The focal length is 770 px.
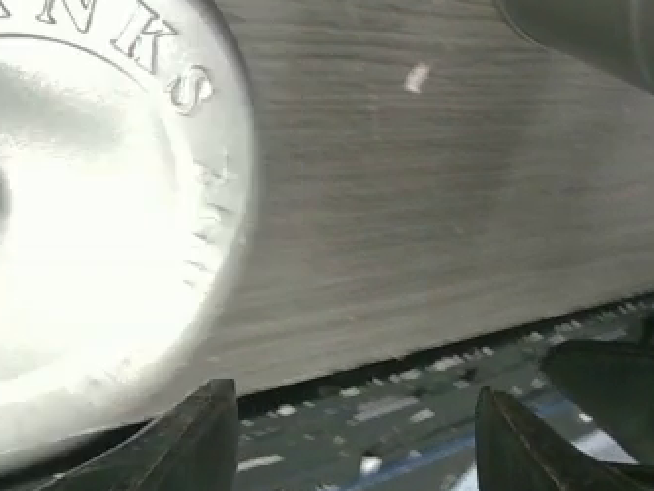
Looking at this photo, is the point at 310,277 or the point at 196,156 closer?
the point at 196,156

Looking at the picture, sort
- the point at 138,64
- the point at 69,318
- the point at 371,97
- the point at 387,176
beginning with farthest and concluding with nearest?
the point at 387,176 → the point at 371,97 → the point at 69,318 → the point at 138,64

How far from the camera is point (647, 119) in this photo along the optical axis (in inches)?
13.11

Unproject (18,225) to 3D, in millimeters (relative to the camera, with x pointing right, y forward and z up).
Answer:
(-63, 162, 4)

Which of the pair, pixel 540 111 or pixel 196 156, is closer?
pixel 196 156

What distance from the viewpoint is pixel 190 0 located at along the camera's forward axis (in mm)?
172

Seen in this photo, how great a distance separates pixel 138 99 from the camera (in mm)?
167

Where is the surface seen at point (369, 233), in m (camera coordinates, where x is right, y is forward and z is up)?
(0.015, 0.265, 0.004)

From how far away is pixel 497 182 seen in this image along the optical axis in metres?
0.293

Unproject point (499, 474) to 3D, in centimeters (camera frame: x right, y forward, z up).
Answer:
(2.7, 11.8, -3.6)

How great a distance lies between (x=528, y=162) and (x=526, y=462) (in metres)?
0.214

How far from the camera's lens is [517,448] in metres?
0.107

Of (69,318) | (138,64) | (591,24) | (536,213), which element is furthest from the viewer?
(536,213)

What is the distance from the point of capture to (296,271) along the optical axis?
0.831 feet

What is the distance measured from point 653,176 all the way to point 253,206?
0.232m

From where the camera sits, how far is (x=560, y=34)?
0.226 m

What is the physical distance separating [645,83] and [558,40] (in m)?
0.031

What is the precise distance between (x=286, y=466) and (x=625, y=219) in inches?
7.91

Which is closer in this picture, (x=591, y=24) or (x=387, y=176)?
(x=591, y=24)

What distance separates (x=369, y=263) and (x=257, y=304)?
46 mm

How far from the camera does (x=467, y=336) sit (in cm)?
34.1

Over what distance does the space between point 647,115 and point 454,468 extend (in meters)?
0.196

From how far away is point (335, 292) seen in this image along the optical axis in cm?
27.1
